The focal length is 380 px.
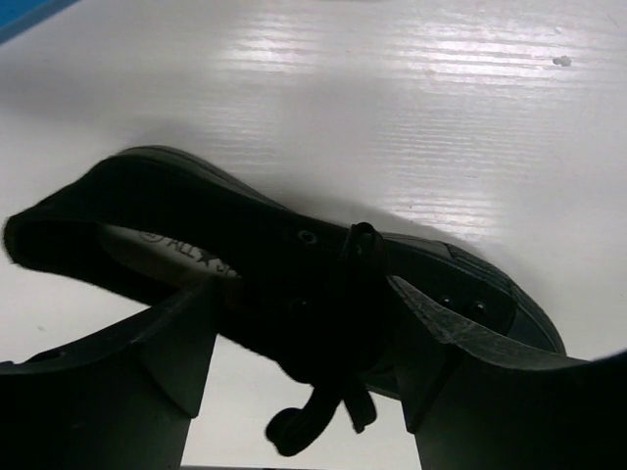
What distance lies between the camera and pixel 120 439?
0.242 feet

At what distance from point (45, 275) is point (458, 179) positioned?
0.748ft

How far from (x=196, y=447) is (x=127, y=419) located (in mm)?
214

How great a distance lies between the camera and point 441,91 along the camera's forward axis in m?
0.180

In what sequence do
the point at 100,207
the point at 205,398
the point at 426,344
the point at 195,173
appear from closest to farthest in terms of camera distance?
the point at 426,344
the point at 100,207
the point at 195,173
the point at 205,398

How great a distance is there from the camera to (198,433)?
253 millimetres

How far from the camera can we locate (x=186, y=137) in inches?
7.27

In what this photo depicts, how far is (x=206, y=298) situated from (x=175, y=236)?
1.07 inches

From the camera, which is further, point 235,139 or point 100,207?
point 235,139

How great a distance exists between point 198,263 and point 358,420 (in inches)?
3.91

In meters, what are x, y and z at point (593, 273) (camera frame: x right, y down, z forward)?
(0.158, 0.019, 0.216)

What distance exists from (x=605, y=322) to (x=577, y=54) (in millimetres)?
155

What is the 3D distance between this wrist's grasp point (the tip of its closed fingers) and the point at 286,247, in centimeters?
1.5

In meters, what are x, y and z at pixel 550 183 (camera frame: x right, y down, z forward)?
(0.121, -0.029, 0.196)

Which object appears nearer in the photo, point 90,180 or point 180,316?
point 180,316

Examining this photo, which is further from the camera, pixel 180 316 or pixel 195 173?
pixel 195 173

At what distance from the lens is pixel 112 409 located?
0.070 m

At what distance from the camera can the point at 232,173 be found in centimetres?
19.1

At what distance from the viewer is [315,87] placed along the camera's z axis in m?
0.178

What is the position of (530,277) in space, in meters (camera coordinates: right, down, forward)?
(0.122, 0.021, 0.216)

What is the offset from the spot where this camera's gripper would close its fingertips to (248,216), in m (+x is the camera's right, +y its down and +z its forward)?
(-0.021, -0.026, 0.002)

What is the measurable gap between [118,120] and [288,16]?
9.3 cm

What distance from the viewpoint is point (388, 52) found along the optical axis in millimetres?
173

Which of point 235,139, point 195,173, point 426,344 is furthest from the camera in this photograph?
point 235,139

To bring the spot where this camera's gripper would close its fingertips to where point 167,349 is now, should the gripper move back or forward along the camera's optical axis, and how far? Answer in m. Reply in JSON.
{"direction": "back", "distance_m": 0.054}

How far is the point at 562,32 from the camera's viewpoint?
171 mm

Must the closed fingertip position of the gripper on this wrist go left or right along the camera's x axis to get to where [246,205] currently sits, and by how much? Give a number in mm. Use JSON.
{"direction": "left", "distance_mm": 22}
